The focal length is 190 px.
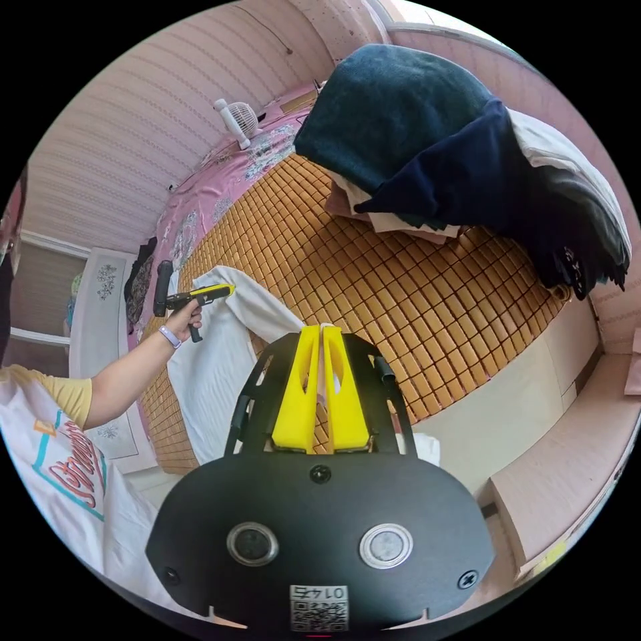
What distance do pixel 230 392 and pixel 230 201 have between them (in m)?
0.719

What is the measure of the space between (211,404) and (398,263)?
643 millimetres

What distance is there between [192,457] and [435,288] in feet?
3.206

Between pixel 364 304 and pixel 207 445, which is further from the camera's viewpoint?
pixel 207 445

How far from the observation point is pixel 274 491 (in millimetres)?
39

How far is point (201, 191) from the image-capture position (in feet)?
2.540

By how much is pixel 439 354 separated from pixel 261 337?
1.270 feet

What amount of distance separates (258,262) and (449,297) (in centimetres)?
46.4

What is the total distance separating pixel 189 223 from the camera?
0.754m

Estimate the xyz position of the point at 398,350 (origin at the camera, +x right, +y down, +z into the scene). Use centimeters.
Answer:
(13.8, 4.4, 31.8)

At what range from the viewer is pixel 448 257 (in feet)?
0.963

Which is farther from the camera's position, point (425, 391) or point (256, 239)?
point (256, 239)

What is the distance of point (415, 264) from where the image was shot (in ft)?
1.049

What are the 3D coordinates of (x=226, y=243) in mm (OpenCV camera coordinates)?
(-326, -286, 566)

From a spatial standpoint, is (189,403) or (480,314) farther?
(189,403)

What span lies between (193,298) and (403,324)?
0.451 metres

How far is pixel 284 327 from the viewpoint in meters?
0.415

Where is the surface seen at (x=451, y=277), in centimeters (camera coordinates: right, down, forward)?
(23.9, -8.9, 28.9)

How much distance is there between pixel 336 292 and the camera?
38.1 cm

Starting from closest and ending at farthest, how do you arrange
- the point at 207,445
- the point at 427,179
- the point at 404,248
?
the point at 427,179 → the point at 404,248 → the point at 207,445

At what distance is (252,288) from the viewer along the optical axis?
0.467 meters

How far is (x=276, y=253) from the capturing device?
1.516 feet

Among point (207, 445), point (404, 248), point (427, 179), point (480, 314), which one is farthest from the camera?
point (207, 445)
